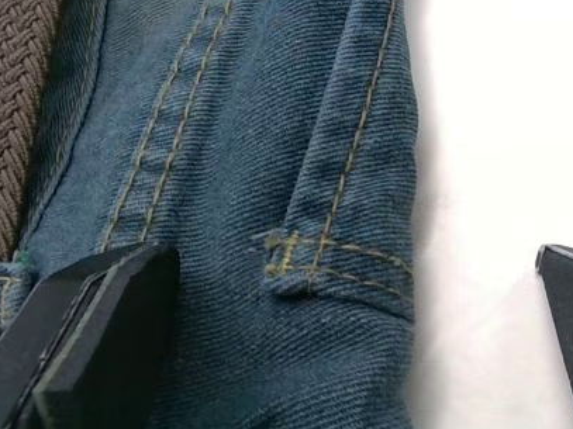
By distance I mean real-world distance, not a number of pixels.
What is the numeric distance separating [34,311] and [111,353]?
0.41 inches

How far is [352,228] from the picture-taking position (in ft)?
0.304

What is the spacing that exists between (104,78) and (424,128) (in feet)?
0.233

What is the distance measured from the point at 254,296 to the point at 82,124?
0.063 meters

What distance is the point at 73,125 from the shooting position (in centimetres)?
12.5

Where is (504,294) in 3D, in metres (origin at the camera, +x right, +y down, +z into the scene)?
(0.039, 0.014, 0.096)

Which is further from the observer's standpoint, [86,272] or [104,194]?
[104,194]

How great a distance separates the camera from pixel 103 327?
0.212 ft

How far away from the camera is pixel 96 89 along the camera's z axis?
0.127m

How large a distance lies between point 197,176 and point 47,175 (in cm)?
3.9

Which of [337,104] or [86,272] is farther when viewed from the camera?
[337,104]

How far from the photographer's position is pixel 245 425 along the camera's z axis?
0.076m

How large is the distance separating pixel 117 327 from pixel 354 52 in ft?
0.219

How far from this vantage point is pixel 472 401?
0.295ft

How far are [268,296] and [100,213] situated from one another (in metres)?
0.041

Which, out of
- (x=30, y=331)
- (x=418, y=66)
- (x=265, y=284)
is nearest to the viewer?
(x=30, y=331)

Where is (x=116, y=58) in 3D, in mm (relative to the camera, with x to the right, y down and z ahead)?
(-38, -34, 127)

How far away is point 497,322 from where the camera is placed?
94 mm

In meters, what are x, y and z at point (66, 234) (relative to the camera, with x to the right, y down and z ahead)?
(-0.044, 0.004, 0.114)

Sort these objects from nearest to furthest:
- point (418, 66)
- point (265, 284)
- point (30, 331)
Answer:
point (30, 331), point (265, 284), point (418, 66)

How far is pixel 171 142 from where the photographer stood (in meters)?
0.106

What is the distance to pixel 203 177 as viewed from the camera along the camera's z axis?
100mm

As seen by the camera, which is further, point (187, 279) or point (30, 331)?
point (187, 279)
